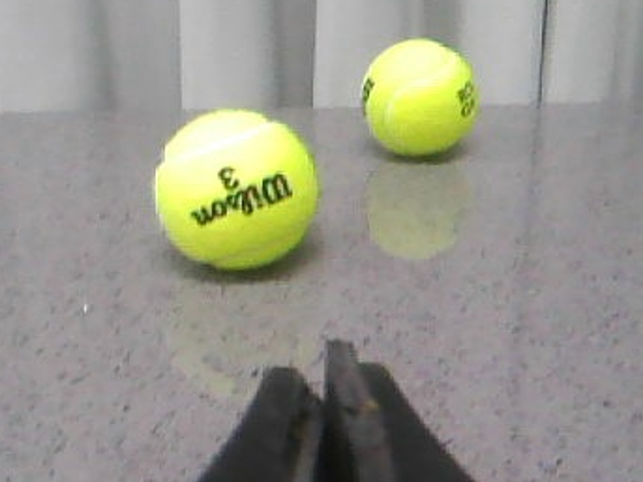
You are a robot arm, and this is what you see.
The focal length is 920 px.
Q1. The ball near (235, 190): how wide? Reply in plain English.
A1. Measured across, the ball near (235, 190) comes to 7.0 cm.

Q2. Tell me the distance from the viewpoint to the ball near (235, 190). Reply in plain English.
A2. Along the camera's viewing axis, the ball near (235, 190) is 37.3 cm out.

